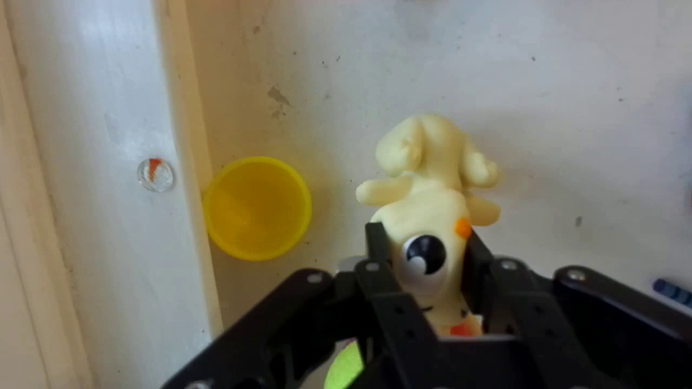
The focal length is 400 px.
camera range to the toy at x=433, y=163:
163 mm
3D dist the fuzzy yellow-green tennis ball at x=347, y=365 to the toy at x=433, y=163:
111 mm
the black-and-white eye width:
17 mm
